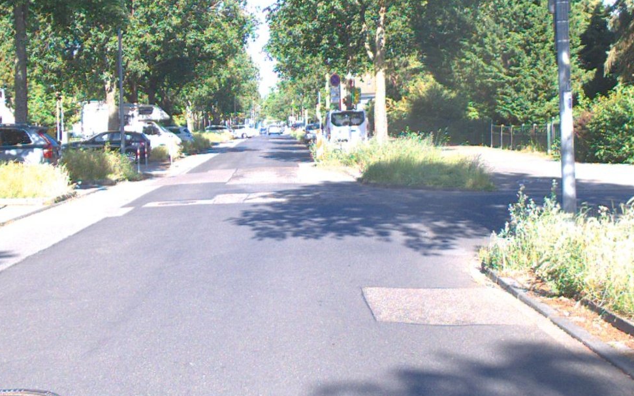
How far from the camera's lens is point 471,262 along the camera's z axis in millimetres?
12018

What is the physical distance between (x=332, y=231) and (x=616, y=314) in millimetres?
7156

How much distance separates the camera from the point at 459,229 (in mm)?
15313

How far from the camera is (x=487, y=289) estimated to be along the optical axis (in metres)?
10.1

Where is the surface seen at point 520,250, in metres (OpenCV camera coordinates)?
(2.06, 0.50, 10.78)

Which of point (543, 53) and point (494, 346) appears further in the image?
point (543, 53)

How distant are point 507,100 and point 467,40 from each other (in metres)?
3.40

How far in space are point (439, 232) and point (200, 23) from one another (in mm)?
37802

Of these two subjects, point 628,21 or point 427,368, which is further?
point 628,21

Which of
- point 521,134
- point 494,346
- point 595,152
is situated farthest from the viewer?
point 521,134

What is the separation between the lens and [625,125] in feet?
90.4

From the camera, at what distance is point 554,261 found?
9.42 metres

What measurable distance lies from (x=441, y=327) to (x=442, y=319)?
239mm

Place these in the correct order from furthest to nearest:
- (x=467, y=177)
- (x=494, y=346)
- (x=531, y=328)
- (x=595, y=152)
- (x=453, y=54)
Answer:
1. (x=453, y=54)
2. (x=595, y=152)
3. (x=467, y=177)
4. (x=531, y=328)
5. (x=494, y=346)

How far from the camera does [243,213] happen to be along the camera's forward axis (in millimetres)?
18421

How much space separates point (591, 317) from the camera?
27.9 ft

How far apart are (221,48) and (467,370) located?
45.6 m

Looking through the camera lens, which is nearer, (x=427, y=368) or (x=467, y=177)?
(x=427, y=368)

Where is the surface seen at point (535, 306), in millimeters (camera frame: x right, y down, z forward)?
(1857, 877, 9098)

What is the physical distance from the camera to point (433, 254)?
1277cm

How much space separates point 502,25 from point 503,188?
20.7 m

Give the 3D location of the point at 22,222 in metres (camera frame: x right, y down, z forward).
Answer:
(-5.33, 0.42, 19.06)

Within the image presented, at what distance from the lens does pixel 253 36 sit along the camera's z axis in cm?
5117
